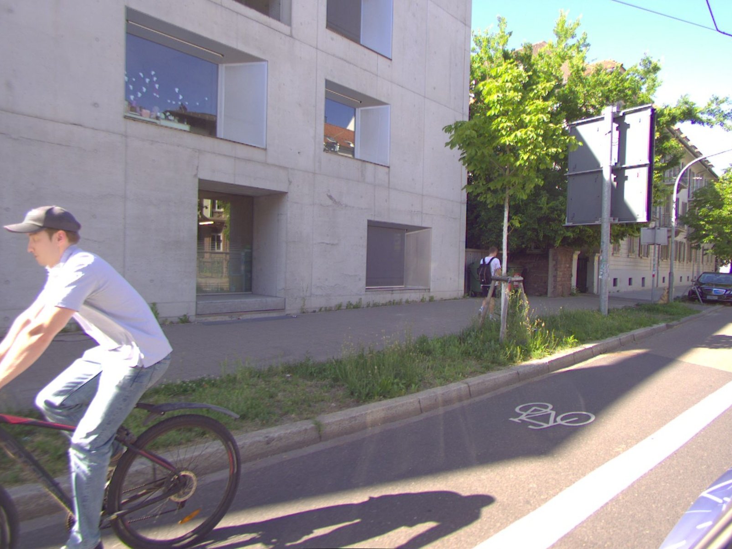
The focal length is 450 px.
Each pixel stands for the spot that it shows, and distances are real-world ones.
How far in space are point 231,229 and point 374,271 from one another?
4.62 metres

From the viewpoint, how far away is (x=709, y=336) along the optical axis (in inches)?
430

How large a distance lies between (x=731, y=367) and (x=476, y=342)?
12.8 feet

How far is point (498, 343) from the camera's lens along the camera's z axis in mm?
7494

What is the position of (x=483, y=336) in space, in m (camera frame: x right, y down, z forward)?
(1.97, 1.01, 7.74)

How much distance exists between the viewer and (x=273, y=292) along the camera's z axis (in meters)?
12.1

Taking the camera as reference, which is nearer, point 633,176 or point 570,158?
point 633,176

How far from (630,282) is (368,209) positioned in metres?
20.9

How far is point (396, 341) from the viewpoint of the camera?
8135mm

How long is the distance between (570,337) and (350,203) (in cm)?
704

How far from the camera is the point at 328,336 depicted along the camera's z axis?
861 centimetres

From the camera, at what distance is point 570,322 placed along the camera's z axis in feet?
34.4

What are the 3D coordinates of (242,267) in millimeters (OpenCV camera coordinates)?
(-3488, -197, 12686)

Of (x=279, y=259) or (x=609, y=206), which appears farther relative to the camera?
(x=609, y=206)

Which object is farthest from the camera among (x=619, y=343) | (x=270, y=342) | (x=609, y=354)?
(x=619, y=343)

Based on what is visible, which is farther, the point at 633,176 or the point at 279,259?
the point at 633,176

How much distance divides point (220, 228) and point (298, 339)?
7.54m

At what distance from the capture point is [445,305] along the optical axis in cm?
1475

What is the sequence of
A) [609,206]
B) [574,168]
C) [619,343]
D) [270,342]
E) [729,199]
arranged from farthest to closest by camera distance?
[729,199], [574,168], [609,206], [619,343], [270,342]

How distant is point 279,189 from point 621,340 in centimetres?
846

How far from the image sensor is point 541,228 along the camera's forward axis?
18105 millimetres

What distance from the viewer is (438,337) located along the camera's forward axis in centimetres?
877

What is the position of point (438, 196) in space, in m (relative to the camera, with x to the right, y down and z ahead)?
(2.60, -2.66, 16.31)
